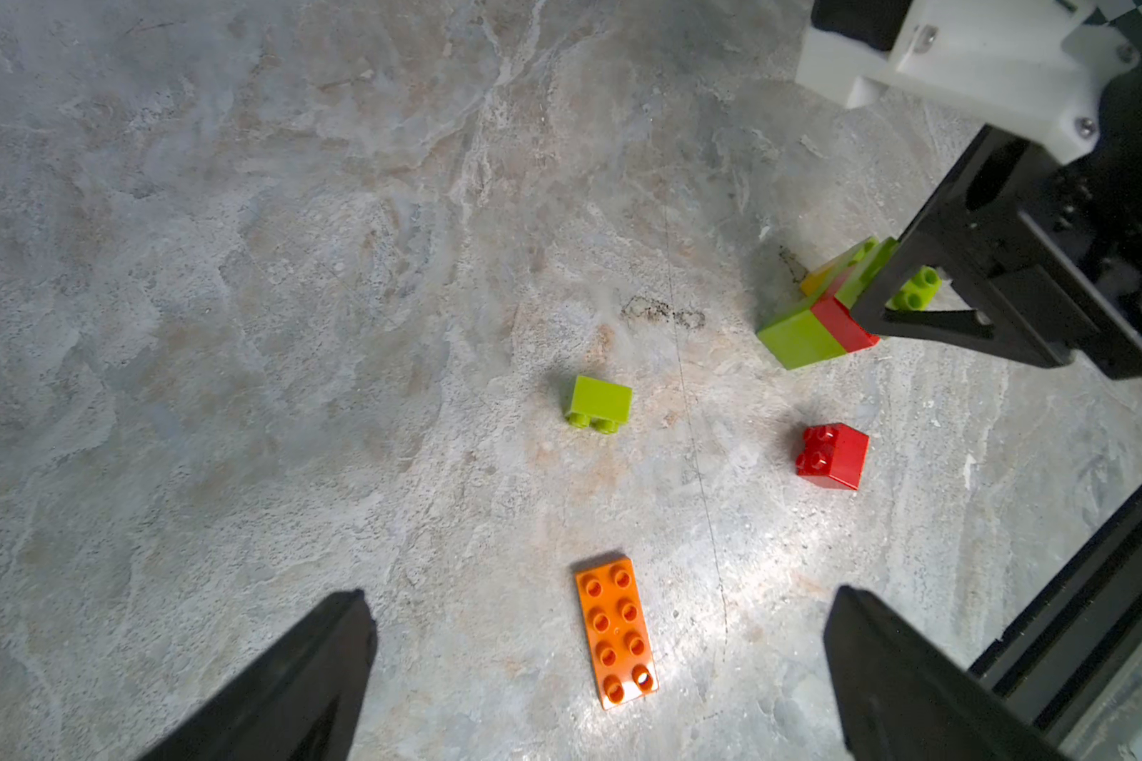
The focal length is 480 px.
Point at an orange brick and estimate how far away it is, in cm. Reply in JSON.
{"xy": [607, 590], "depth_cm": 26.0}
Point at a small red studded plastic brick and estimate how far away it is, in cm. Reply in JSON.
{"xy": [830, 462], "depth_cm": 27.7}
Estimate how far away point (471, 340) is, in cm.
28.4
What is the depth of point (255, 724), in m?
0.07
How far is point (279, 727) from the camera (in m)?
0.07
